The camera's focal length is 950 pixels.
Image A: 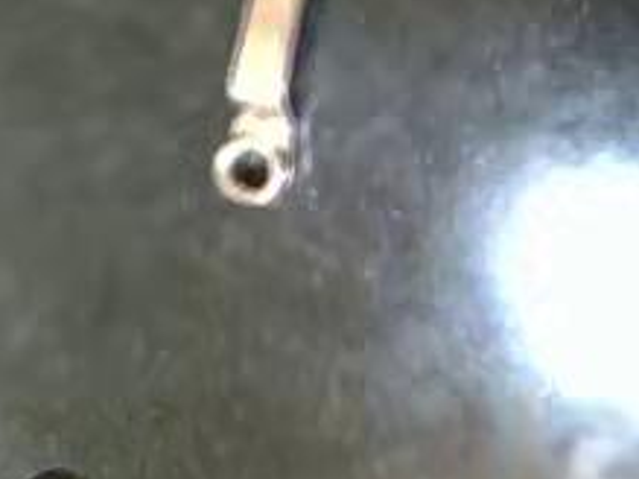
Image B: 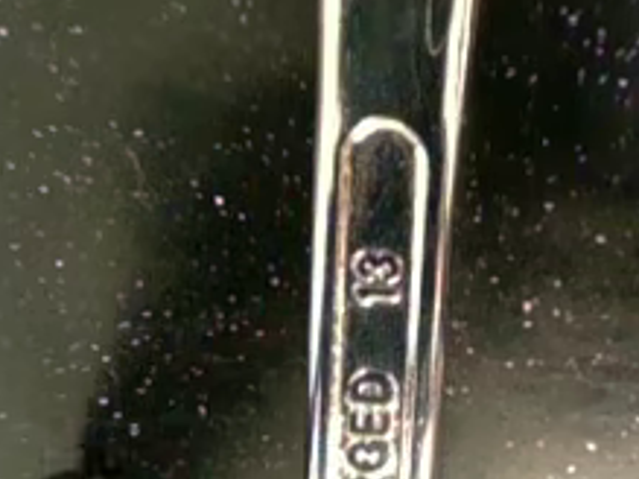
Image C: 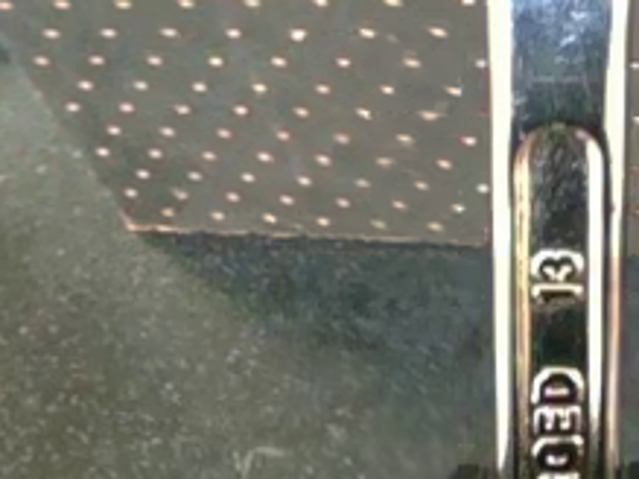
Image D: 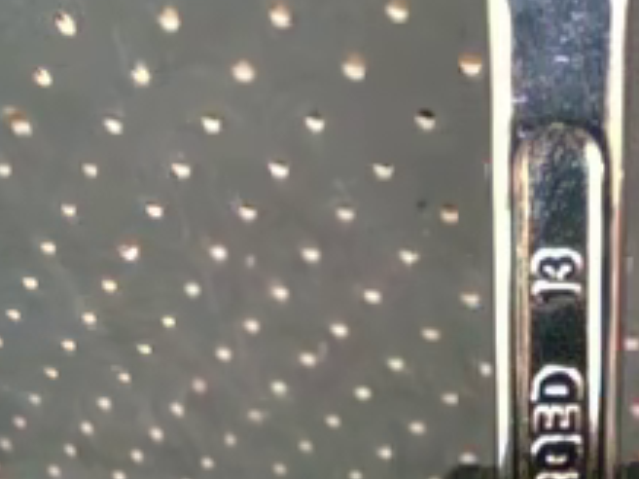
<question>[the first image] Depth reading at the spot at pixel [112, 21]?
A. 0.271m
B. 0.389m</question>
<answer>A.</answer>
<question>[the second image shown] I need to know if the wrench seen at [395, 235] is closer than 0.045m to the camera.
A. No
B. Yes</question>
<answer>A.</answer>
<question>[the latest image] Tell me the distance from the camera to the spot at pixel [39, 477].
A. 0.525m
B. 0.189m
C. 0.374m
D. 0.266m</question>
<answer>C.</answer>
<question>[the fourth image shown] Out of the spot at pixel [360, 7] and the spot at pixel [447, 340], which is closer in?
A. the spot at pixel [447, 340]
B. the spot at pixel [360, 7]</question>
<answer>B.</answer>
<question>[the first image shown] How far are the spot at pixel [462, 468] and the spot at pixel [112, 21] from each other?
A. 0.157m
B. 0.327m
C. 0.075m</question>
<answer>A.</answer>
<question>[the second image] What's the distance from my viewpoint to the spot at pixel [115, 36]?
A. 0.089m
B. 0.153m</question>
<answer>A.</answer>
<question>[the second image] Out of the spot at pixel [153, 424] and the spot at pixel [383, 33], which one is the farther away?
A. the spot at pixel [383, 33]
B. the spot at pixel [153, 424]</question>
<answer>B.</answer>
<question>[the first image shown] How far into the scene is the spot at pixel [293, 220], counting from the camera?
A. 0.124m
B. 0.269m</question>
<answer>B.</answer>
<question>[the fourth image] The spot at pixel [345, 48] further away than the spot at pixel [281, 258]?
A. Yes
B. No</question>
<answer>B.</answer>
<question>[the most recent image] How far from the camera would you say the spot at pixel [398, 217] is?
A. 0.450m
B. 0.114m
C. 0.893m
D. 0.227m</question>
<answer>D.</answer>
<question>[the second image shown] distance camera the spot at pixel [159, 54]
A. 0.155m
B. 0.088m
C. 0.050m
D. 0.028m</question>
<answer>B.</answer>
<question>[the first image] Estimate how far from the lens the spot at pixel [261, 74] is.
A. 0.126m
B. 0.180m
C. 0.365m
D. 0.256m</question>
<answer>D.</answer>
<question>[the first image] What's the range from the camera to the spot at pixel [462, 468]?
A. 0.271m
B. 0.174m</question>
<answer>A.</answer>
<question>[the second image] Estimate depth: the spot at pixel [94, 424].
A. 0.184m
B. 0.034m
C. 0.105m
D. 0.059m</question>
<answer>C.</answer>
